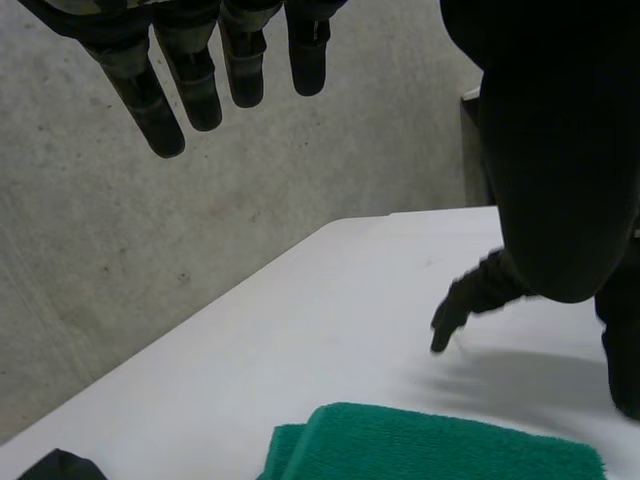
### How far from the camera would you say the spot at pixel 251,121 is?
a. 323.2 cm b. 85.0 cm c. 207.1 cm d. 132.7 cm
b.

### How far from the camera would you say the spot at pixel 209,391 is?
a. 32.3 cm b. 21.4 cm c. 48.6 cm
c.

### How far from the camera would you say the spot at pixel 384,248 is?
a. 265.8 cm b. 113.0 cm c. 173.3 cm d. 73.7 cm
d.

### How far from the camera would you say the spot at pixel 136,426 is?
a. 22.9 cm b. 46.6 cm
b.

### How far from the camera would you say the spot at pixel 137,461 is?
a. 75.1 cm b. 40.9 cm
b.

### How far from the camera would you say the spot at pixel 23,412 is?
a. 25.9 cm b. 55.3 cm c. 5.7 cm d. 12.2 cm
b.

